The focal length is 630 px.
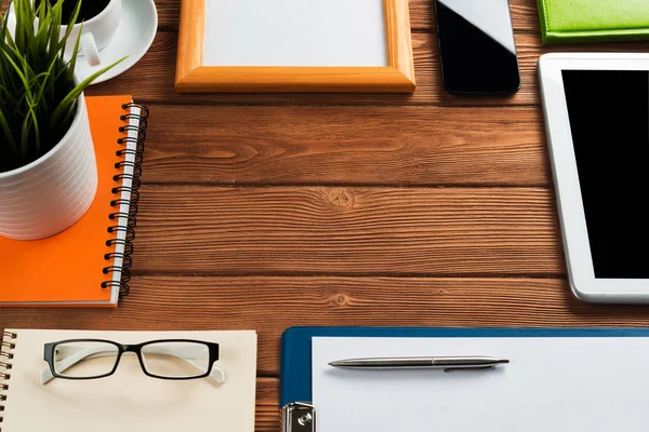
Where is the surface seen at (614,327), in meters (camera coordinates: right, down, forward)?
(0.32, 0.12, 0.70)

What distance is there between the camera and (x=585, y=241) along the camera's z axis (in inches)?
28.6

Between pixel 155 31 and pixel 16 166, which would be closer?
pixel 16 166

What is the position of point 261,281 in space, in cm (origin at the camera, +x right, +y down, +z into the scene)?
(-7, 7, 71)

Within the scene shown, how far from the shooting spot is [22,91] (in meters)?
0.61

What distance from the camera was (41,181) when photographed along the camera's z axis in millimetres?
618

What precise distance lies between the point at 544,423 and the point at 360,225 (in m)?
0.29

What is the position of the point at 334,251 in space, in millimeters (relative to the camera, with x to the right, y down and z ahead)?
(12, 41, 730)

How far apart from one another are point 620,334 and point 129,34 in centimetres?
71

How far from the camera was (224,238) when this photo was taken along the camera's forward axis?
734mm

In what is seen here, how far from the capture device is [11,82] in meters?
0.60

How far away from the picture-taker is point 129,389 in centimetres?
65

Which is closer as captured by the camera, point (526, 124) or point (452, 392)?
point (452, 392)

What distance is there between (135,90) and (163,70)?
0.05 m

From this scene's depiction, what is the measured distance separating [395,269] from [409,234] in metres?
0.05

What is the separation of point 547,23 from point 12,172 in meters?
0.69

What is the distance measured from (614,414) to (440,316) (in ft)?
0.66

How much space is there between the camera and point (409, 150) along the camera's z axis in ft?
2.59

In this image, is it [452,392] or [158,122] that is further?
[158,122]

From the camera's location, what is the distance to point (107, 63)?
2.68ft

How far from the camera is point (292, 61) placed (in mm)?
814
